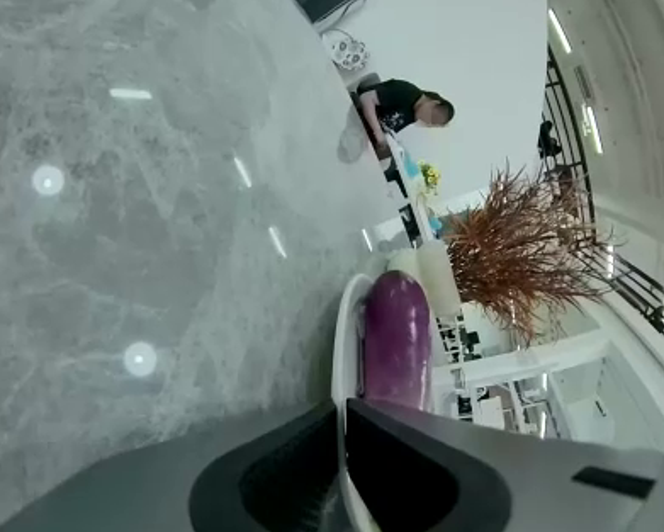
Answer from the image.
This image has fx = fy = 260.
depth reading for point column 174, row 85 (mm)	103
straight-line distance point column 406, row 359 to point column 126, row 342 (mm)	145
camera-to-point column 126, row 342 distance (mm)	63
